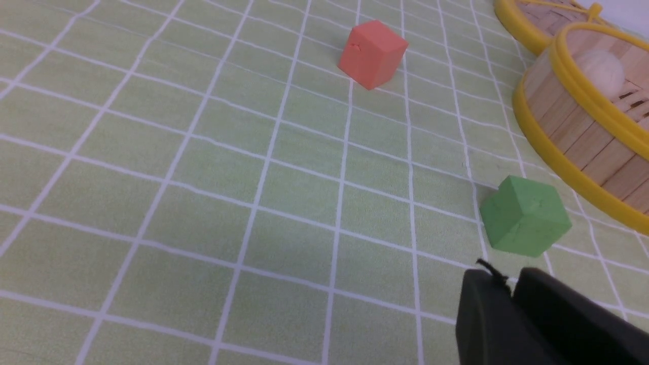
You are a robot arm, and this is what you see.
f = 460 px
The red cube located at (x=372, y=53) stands 3.6 centimeters high.
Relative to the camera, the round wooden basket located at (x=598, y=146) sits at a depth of 34.7 centimeters.
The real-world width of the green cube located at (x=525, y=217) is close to 5.5 centimeters.
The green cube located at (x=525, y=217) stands 3.5 centimeters high.
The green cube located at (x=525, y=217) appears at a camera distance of 27.1 centimeters.
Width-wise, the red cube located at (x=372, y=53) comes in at 4.6 centimeters.
